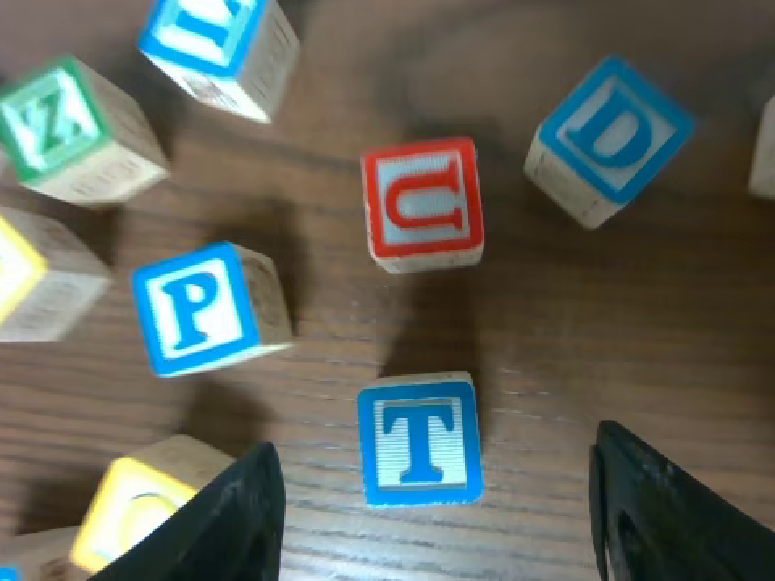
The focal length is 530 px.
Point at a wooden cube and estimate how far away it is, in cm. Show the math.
Pixel: (70, 126)
Endpoints: (14, 170), (138, 107)
Span in the image = √((138 − 14)² + (170 − 107)²) = 139 px
Real span ≈ 4.1 cm
Depth = focal length × real span / span in the image = 530 × 4.1 / 139 = 15.6 cm
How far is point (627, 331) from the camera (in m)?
0.160
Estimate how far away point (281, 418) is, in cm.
16.5
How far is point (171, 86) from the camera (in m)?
0.178
